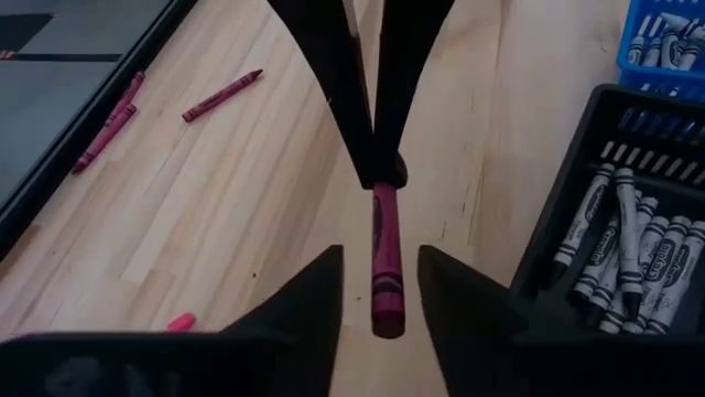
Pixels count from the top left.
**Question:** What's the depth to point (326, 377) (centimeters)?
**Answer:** 8

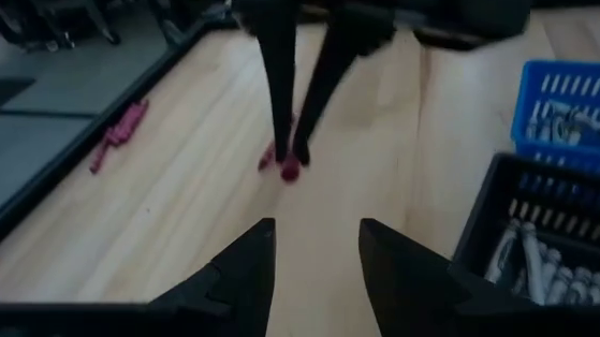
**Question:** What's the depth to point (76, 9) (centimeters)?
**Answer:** 320

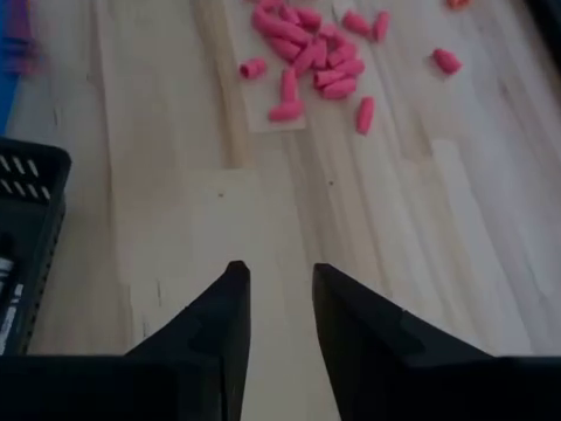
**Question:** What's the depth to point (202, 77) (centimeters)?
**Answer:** 27

